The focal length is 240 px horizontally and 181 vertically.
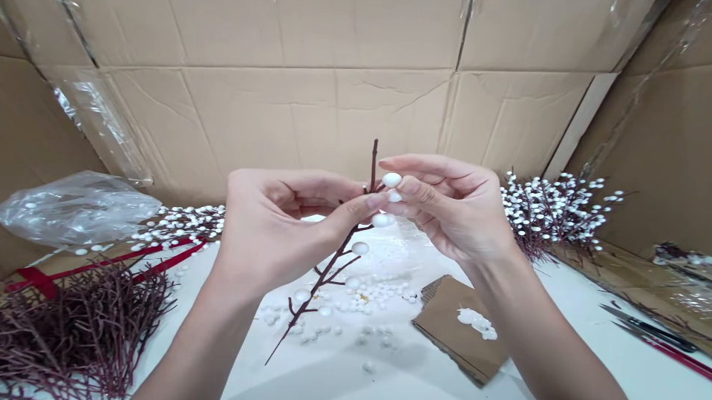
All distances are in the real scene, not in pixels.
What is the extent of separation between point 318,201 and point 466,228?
98mm

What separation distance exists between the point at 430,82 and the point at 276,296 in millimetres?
628

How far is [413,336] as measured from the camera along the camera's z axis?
0.981ft

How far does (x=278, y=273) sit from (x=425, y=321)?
30.7cm

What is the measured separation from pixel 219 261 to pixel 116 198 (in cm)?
60.6

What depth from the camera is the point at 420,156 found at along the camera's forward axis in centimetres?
14.9

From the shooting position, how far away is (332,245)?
0.113 metres

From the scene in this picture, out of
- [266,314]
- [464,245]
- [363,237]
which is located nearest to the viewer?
[464,245]

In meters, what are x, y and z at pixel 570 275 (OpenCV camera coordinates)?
(0.392, 0.183, 0.425)

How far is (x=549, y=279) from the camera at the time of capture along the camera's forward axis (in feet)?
1.361

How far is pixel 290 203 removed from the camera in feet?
0.484

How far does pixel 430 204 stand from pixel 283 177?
8.8 cm

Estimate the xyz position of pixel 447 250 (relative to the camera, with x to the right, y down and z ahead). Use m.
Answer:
(0.069, 0.051, 0.178)

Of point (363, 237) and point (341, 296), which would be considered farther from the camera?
point (363, 237)

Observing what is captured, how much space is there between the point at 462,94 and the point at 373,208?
56.4cm

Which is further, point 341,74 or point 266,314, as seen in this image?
point 341,74

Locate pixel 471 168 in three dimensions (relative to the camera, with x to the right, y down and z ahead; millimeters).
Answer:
(76, -27, 162)

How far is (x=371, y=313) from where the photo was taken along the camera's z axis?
1.107 feet

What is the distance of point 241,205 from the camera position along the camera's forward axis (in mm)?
113

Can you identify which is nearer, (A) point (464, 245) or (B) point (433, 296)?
(A) point (464, 245)

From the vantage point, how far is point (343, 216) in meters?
0.126

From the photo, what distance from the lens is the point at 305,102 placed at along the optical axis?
55.3 centimetres

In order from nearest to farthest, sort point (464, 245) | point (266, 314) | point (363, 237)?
point (464, 245) < point (266, 314) < point (363, 237)
